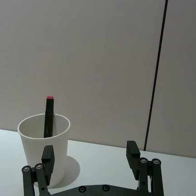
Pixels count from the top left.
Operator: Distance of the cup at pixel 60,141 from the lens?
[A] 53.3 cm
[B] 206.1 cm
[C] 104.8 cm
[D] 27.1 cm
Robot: [D] 27.1 cm
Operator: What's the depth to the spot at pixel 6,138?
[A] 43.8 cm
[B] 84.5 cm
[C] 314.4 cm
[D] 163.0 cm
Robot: [A] 43.8 cm
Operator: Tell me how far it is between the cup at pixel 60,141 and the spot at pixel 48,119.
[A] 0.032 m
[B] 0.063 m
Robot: [B] 0.063 m
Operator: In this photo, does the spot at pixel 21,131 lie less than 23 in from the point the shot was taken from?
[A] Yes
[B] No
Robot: [A] Yes
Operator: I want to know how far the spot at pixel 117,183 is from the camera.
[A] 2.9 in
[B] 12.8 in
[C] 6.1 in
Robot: [B] 12.8 in
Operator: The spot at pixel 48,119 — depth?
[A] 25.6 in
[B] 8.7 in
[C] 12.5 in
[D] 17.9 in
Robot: [C] 12.5 in
